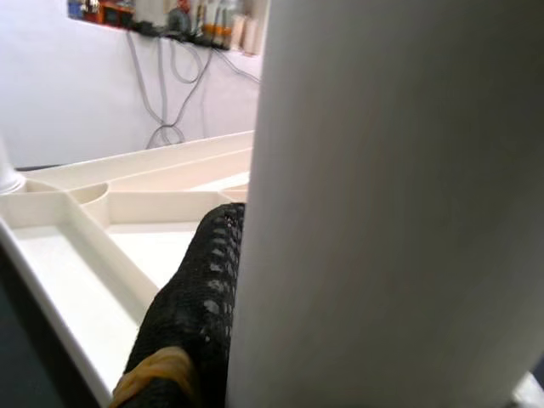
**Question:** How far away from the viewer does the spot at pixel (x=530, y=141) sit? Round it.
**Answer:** 4 cm

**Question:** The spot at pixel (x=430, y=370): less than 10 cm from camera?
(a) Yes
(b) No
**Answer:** a

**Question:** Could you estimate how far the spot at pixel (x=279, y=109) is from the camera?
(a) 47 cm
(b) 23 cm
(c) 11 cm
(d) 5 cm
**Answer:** d

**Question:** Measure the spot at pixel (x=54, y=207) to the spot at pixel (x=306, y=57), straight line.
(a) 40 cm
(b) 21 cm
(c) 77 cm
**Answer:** b

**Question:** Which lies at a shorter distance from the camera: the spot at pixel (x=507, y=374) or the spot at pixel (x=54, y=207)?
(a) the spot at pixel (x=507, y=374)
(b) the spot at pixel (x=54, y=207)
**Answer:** a

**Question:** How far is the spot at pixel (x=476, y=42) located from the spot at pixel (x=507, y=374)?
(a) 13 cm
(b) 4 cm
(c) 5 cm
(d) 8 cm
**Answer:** c

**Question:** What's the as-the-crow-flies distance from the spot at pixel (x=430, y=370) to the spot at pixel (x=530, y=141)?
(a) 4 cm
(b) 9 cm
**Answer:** a

